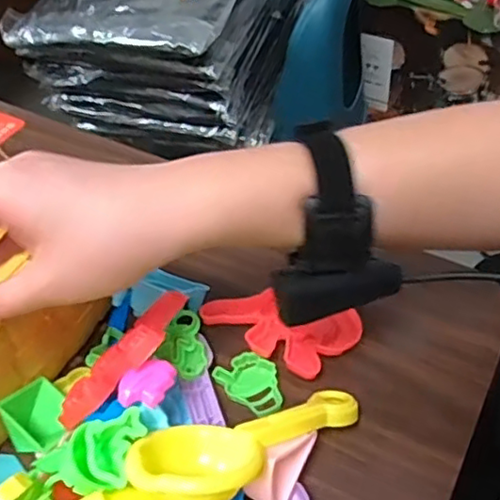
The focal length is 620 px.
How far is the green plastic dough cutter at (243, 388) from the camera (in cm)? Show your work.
Opposite edges: (235, 356), (267, 415)
Real size across the view ≈ 4.4 cm
Size in pixels = √((267 - 235)² + (415 - 356)²) = 67 px
Depth = focal length × real size / size in pixels = 620 × 4.4 / 67 = 40.7 cm
